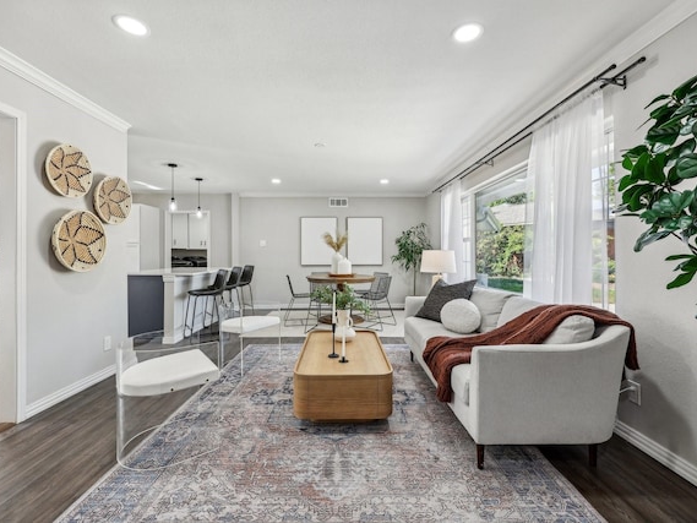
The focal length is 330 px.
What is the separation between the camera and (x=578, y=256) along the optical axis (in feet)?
7.84

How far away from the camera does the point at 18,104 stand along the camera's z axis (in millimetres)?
2336

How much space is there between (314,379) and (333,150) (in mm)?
2972

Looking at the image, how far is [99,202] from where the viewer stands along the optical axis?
9.72 feet

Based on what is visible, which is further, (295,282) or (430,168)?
(295,282)

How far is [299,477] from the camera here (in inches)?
68.3

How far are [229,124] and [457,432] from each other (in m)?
3.39

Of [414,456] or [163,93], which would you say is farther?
[163,93]

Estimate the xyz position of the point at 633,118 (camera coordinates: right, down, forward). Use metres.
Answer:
(1.74, -0.87, 2.04)

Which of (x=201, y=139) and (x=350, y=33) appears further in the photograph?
(x=201, y=139)

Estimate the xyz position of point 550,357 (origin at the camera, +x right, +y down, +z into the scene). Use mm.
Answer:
(1047, 495, 1729)

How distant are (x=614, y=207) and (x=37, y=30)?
3.75 metres

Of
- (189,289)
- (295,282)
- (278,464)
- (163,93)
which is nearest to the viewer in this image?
(278,464)

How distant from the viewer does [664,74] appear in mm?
1865

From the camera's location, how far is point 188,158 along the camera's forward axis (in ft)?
15.0

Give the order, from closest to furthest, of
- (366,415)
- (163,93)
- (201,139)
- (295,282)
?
(366,415)
(163,93)
(201,139)
(295,282)

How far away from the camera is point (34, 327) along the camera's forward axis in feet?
8.00

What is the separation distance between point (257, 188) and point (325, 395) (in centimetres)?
521

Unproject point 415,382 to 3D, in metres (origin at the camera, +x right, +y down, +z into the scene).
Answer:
(0.61, 1.10, 3.02)

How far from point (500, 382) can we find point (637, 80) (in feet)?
6.55

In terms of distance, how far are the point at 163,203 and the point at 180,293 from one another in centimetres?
359

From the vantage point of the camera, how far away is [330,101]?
2872 mm

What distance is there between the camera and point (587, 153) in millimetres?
2328
